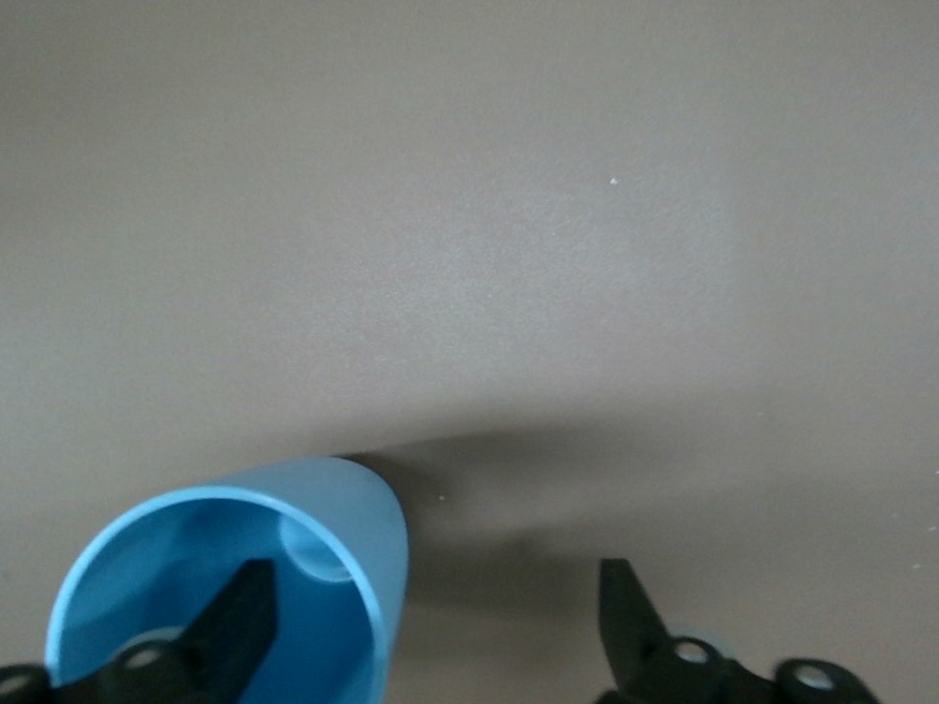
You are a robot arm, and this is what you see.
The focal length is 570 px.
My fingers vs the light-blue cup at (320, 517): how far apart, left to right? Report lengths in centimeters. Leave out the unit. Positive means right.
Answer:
-3.0
